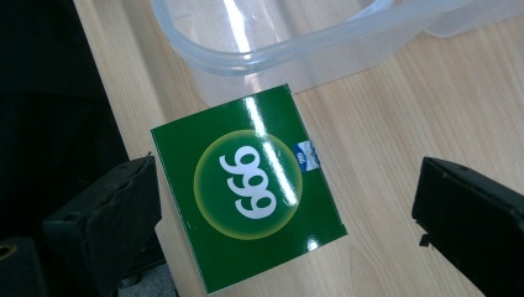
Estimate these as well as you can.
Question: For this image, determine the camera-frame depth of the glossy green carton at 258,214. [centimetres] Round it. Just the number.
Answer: 13

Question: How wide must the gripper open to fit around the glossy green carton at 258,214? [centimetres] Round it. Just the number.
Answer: 7

